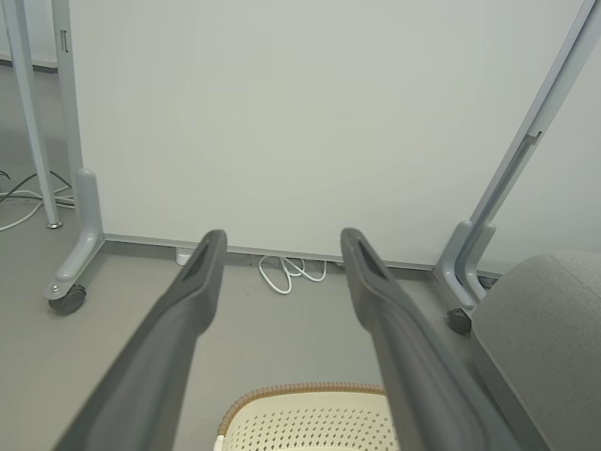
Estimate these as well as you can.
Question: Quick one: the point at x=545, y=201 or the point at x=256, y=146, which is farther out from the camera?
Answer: the point at x=545, y=201

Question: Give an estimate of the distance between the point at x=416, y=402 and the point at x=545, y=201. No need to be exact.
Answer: 103 cm

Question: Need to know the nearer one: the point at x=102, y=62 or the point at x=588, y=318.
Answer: the point at x=588, y=318

